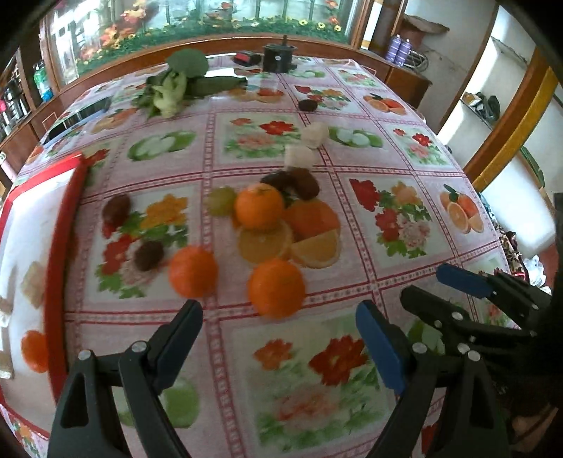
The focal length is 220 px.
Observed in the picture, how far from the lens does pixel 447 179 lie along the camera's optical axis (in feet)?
0.764

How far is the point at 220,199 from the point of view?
0.509 ft

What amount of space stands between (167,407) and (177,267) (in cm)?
9.7

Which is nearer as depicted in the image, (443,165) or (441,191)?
(441,191)

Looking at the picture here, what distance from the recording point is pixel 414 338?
0.137 metres

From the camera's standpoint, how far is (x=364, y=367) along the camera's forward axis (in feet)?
0.412

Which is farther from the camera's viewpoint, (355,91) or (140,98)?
(355,91)

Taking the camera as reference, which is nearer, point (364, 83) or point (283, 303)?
point (283, 303)

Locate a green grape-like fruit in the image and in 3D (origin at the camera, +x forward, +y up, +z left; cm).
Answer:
[220,201], at (15.5, 3.1, 4.3)

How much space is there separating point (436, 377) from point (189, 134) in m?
0.286

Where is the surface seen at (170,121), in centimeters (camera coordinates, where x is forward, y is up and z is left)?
(22.6, 15.9, 14.3)

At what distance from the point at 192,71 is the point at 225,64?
0.145 meters

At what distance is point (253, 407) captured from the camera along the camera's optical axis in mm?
107

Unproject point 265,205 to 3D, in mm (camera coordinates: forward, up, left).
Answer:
(145, 25, 9)

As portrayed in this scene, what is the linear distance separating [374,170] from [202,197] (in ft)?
0.603

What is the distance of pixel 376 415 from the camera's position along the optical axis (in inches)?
4.18

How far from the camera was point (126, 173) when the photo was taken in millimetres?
180

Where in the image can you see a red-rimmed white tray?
(67, 229)

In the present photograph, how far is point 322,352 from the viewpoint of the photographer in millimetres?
129
